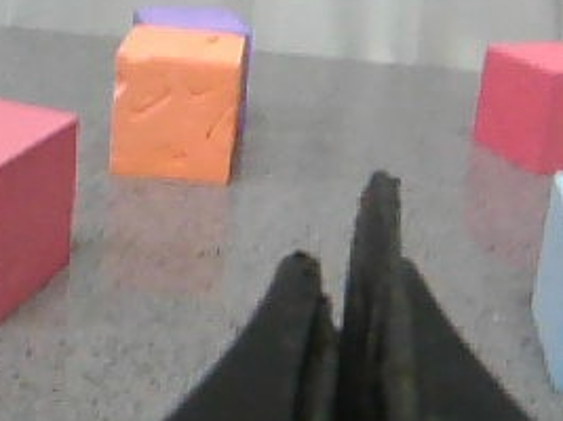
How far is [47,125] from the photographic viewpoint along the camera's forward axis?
399 millimetres

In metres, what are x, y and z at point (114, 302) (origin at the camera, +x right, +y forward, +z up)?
(-0.063, 0.406, -0.034)

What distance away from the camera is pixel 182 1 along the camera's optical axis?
0.787m

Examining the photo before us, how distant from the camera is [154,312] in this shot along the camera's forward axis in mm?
400

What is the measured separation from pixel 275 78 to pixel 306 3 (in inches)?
3.76

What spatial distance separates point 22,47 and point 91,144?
20.8 cm

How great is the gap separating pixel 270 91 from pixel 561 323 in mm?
364

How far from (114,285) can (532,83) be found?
0.275 metres

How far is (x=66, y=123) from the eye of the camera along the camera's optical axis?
0.403 m

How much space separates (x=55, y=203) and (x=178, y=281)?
5.7cm

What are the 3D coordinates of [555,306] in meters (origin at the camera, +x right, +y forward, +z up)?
(0.100, 0.379, -0.035)

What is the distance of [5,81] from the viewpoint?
662 mm

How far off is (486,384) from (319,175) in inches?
17.97

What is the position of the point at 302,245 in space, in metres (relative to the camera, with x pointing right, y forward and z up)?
(0.009, 0.464, -0.015)

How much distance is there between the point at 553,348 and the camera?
0.376 metres

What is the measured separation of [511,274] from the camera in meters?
0.454

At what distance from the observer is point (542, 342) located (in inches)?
15.50

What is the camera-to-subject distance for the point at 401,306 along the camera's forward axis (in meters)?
0.105
